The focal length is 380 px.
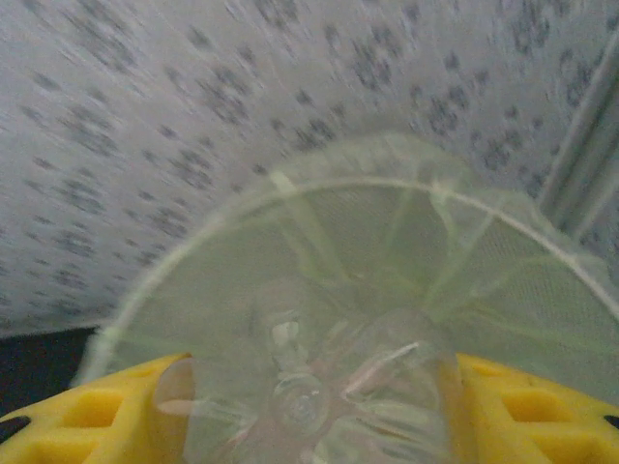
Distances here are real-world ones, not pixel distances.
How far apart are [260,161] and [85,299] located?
0.36 m

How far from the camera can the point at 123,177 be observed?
0.35 m

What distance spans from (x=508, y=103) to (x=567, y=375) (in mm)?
228

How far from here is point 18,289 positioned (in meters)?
0.48

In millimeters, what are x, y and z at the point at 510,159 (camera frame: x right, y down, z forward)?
(200, -74, 377)

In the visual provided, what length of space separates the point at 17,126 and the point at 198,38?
16.6 cm

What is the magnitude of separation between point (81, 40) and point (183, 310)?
189 millimetres

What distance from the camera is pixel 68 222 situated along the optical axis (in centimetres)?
39.0

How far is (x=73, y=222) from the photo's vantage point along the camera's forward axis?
1.282ft

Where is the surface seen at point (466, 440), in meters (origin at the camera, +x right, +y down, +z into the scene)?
(0.034, 0.045, 0.081)

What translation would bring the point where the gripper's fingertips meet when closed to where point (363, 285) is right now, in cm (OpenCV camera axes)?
(3.9, 0.5, 19.4)

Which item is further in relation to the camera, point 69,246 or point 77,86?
point 69,246

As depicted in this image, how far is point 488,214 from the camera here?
195mm

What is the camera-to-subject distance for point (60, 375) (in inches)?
17.44

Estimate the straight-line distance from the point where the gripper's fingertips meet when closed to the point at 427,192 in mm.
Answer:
142

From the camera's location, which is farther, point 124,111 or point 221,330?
point 124,111

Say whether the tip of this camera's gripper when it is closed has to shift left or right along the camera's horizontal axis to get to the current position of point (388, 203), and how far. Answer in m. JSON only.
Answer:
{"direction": "right", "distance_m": 0.044}

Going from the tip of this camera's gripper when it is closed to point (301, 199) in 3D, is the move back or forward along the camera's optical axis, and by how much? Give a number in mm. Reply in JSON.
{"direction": "forward", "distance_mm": 134}

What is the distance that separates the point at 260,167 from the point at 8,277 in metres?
0.36

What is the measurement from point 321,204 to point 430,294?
0.347 ft

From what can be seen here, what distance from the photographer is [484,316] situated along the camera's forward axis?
0.24 m

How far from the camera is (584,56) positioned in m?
0.29

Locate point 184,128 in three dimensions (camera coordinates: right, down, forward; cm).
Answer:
(-10.4, -8.6, 30.9)

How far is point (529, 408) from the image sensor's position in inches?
2.79

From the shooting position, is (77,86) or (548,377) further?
(77,86)

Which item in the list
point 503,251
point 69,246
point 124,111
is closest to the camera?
point 503,251

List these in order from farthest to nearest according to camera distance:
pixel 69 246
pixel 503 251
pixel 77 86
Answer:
pixel 69 246 > pixel 77 86 > pixel 503 251
